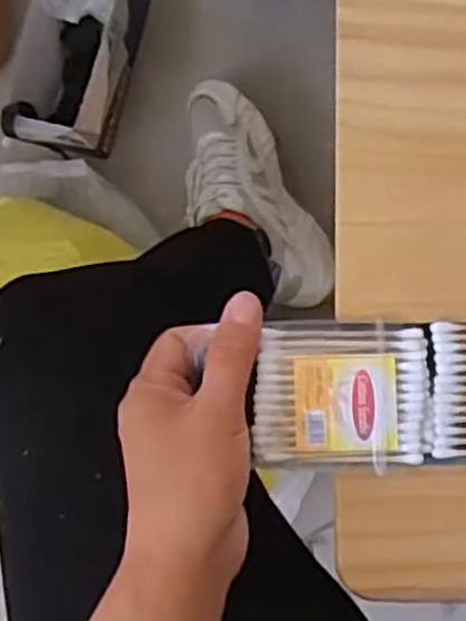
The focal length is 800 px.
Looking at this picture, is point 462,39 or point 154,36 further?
point 154,36

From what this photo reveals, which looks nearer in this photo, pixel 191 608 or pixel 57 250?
pixel 191 608

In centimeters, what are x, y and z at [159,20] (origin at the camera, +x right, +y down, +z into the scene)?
(-8.4, -33.4, 94.0)

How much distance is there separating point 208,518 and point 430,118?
19.9 cm

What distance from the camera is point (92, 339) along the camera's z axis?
1.688 ft

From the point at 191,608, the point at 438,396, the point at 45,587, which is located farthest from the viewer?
the point at 45,587

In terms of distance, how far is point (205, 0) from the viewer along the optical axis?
3.083 ft

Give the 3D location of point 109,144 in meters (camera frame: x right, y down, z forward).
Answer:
(-0.143, -0.193, 0.945)

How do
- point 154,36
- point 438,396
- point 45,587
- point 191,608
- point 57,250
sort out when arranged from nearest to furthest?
point 191,608, point 438,396, point 45,587, point 57,250, point 154,36

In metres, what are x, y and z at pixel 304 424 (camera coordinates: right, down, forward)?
(0.030, 0.049, 0.338)

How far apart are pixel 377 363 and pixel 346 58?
0.460 feet

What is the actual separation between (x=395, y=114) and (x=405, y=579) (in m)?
0.205

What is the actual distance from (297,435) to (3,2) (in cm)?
80.1

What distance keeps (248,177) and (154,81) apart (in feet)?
0.718

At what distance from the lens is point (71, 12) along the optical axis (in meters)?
0.904

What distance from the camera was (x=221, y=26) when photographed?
37.55 inches

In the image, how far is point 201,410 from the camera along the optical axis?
322 millimetres

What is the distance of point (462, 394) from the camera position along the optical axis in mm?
335

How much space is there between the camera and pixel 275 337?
34.7 cm

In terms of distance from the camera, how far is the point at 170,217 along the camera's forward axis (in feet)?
3.051

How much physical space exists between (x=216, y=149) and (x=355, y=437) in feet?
1.773

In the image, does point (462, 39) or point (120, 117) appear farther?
point (120, 117)

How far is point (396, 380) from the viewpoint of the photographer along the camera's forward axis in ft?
1.101
